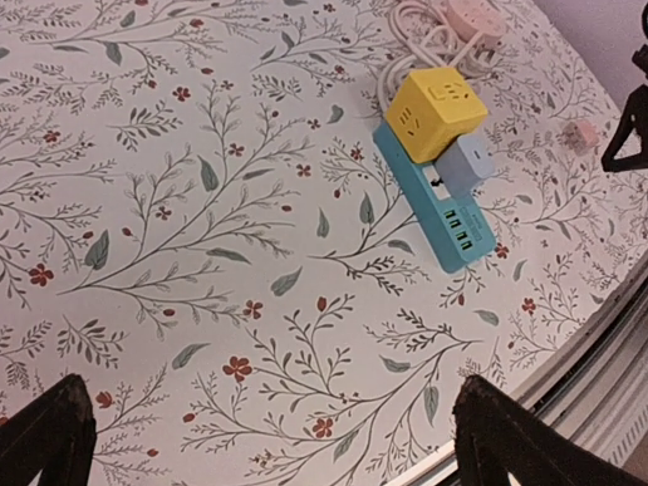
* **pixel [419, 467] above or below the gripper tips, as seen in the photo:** Below.
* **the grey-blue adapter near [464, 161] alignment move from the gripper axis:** Right by 16.1 centimetres, down by 3.5 centimetres.
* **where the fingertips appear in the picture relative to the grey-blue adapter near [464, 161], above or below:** Below.
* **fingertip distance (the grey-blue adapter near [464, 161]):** 30.3 centimetres.
